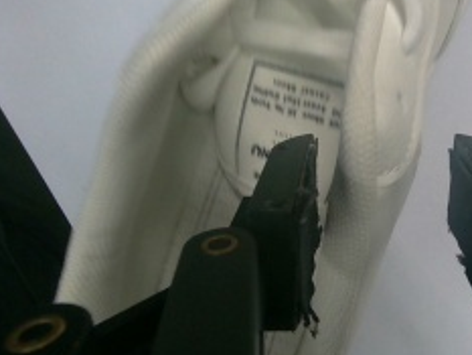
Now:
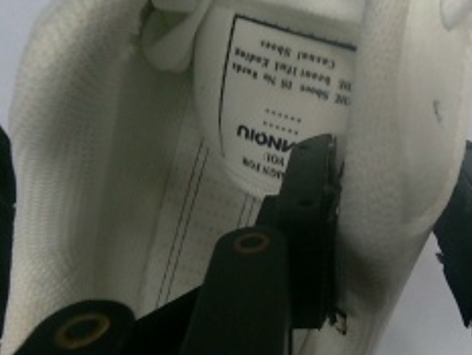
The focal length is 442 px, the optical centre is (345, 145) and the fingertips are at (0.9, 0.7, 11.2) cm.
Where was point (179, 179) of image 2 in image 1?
[195, 201]
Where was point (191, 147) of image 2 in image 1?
[207, 173]
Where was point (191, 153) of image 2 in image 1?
[207, 178]
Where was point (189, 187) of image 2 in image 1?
[203, 209]
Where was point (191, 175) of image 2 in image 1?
[206, 197]
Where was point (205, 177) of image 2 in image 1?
[218, 199]
